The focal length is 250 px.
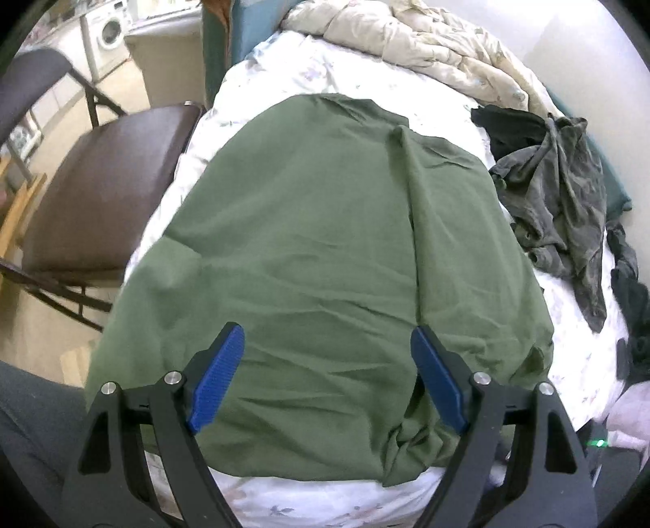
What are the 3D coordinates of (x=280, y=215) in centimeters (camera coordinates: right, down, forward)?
(-4.3, -4.5, 23.0)

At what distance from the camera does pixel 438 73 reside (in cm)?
55.5

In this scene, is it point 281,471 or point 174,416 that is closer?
point 174,416

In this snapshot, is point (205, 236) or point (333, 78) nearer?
point (205, 236)

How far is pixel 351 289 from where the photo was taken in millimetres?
212

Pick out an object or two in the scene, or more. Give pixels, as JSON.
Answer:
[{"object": "crumpled cream quilt", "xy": [427, 36]}, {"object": "washing machine", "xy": [109, 32]}, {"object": "brown folding chair", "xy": [106, 195]}, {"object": "white floral bed cover", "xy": [293, 504]}]

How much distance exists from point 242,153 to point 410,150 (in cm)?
21.2

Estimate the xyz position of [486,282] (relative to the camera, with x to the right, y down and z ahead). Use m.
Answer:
(0.178, 0.022, 0.235)

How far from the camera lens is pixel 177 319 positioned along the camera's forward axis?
0.170 m

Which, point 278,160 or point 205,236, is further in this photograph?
point 278,160

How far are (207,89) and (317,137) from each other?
1.070 ft

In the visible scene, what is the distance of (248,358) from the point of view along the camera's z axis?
0.179 meters

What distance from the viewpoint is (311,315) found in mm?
197

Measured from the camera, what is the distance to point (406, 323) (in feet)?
0.681

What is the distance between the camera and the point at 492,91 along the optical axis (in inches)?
20.37

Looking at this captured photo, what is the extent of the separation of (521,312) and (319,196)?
0.278 metres

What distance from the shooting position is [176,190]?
23.1cm

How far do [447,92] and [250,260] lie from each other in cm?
74.6
